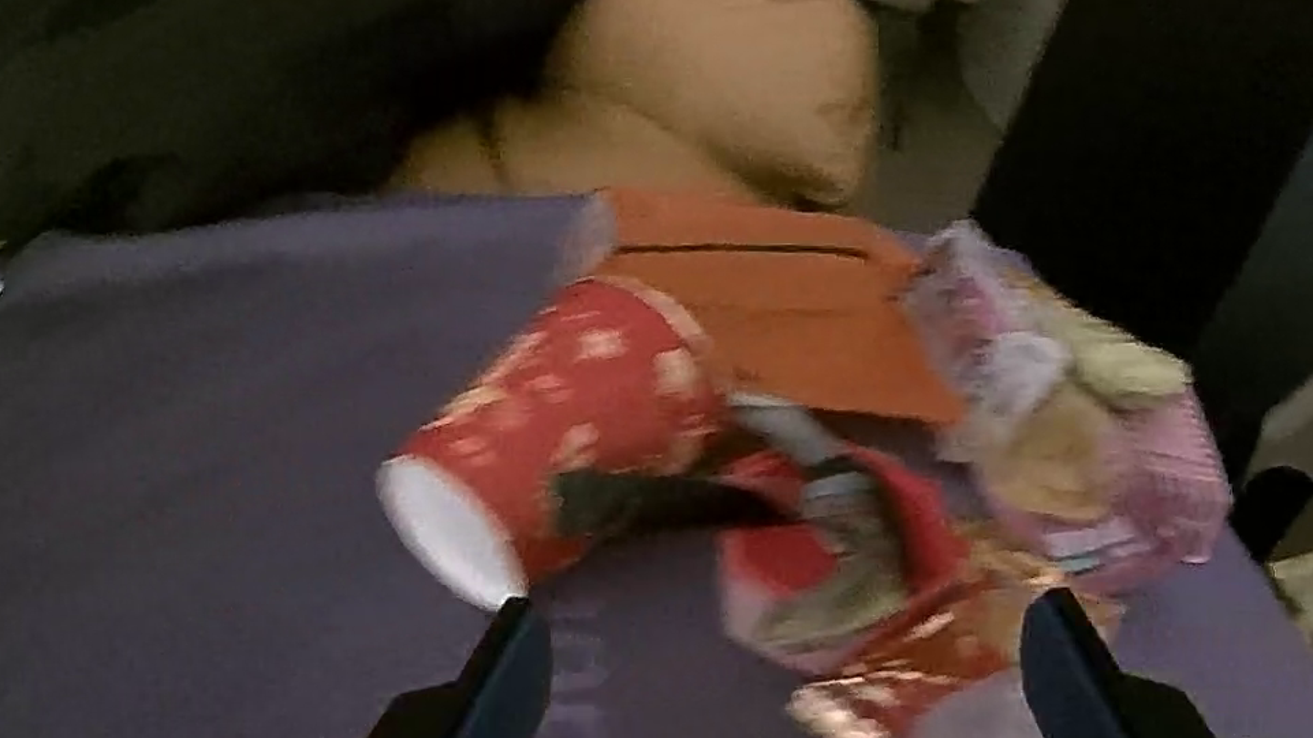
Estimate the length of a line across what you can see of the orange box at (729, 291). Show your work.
Physical span ≈ 12.0 cm
Edges: (597, 264), (920, 330)
Span in the image = sqrt((920 - 597)^2 + (330 - 264)^2) = 330 px
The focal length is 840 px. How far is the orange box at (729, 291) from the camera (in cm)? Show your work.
Depth = focal length * physical span / span in the image = 840 * 12.0 / 330 = 30.5 cm
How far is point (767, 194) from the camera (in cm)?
52.3
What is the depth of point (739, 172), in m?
0.52
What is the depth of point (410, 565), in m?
0.22
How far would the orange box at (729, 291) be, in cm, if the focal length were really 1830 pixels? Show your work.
Depth = focal length * physical span / span in the image = 1830 * 12.0 / 330 = 66.5 cm
